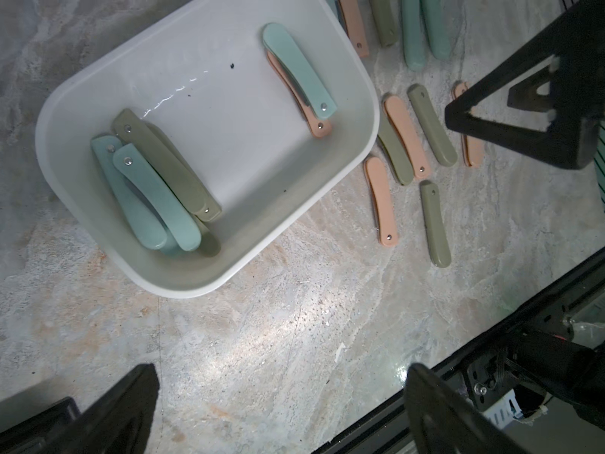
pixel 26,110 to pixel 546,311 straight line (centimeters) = 64.1
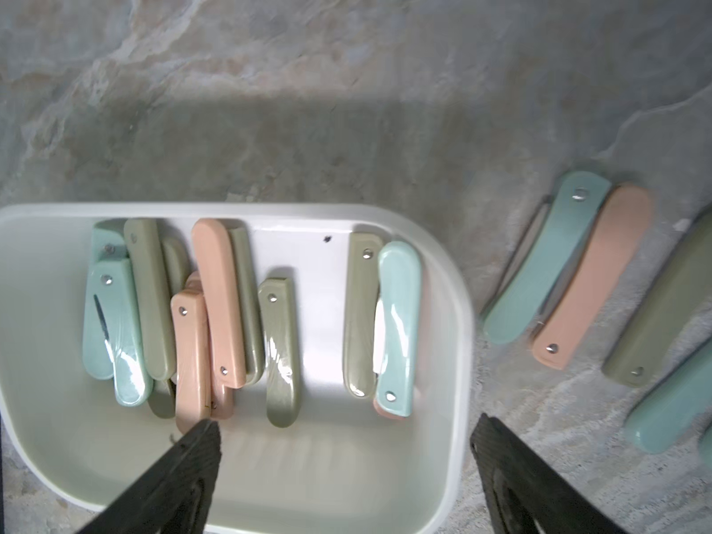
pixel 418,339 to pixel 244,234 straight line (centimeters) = 11.8
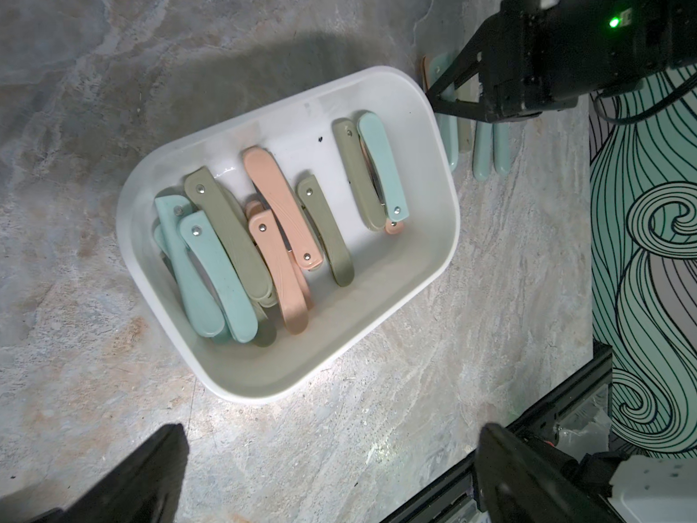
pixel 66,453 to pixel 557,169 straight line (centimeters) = 63.9
